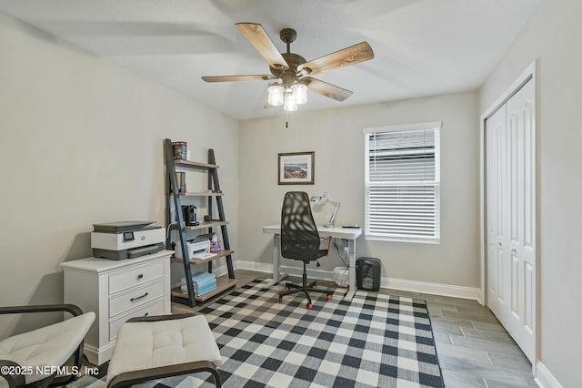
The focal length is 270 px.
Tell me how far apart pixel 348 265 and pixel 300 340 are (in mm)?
1605

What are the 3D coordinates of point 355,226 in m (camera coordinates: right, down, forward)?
(0.88, 0.44, 3.78)

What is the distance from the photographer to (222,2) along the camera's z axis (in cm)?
178

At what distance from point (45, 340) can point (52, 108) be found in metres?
1.71

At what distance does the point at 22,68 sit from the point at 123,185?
1148 millimetres

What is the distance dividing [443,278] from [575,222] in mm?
2210

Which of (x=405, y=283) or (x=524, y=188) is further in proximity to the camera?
(x=405, y=283)

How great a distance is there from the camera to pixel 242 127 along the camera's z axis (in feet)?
15.0

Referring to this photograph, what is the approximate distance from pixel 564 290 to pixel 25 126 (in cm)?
367

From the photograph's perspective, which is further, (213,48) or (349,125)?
(349,125)

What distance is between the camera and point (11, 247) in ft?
6.44

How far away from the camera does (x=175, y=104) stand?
3.35 meters

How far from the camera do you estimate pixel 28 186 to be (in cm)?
205

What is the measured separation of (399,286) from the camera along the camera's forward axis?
3.59 m

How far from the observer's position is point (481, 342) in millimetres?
2307

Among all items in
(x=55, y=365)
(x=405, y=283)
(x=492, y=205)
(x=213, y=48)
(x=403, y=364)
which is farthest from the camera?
(x=405, y=283)

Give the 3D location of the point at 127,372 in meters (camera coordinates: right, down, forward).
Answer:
(-0.76, 0.83, 1.29)

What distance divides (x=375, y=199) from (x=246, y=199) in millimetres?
2039

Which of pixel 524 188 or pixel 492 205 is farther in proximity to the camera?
pixel 492 205

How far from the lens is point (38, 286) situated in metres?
2.12

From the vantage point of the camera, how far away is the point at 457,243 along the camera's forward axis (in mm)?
3361

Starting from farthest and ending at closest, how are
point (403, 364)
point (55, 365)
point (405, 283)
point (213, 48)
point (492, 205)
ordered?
point (405, 283) > point (492, 205) > point (213, 48) > point (403, 364) > point (55, 365)

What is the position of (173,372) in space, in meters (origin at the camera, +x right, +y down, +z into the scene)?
(-0.55, 0.82, 1.27)
